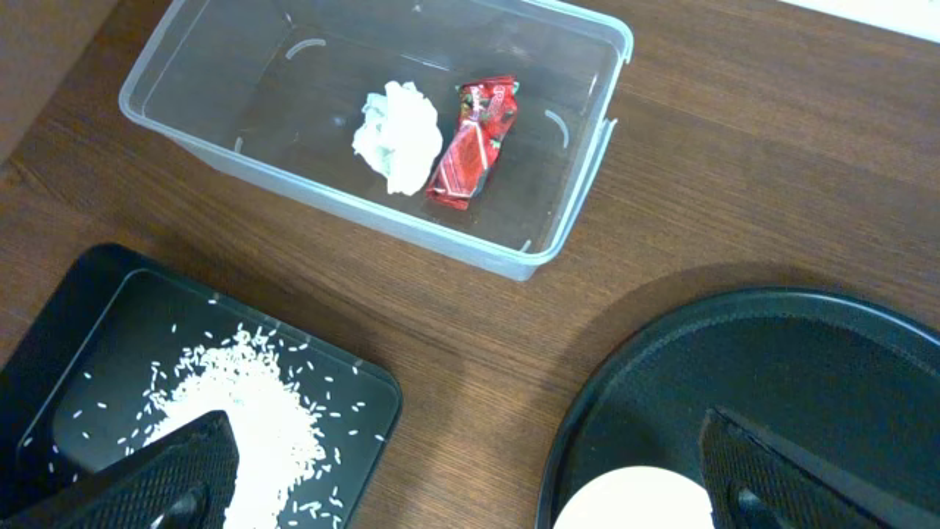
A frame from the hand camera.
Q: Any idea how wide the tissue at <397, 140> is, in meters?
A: 0.07 meters.
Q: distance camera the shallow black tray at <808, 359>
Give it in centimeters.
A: 35 centimeters.
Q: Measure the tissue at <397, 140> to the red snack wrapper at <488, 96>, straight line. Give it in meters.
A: 0.09 meters.
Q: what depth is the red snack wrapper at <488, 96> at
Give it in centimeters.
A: 39 centimeters.
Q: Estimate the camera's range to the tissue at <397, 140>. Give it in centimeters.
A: 37 centimeters.
